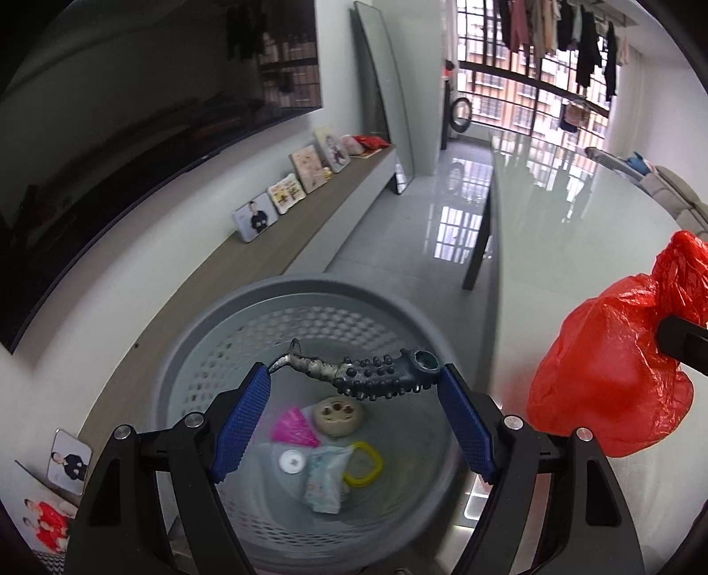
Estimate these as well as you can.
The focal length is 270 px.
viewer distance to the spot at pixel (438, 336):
21.5 centimeters
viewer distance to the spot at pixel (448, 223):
162.0 centimeters
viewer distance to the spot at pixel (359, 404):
40.1 centimeters
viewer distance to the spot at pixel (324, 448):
37.5 centimeters
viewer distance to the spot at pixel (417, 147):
197.1 centimeters
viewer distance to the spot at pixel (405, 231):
154.7 centimeters
